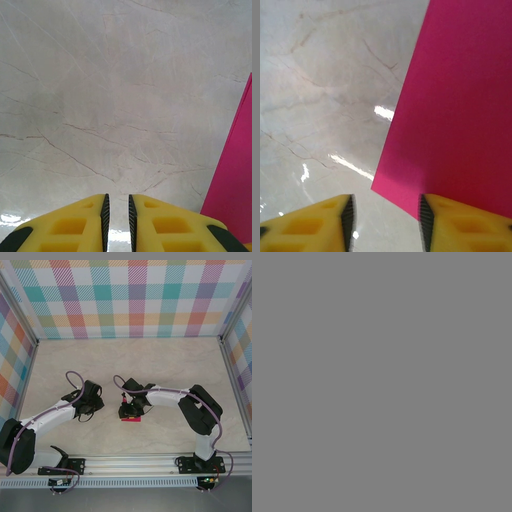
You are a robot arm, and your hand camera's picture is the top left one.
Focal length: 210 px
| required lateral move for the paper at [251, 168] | Right. |
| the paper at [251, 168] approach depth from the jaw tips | 9.5 cm. |
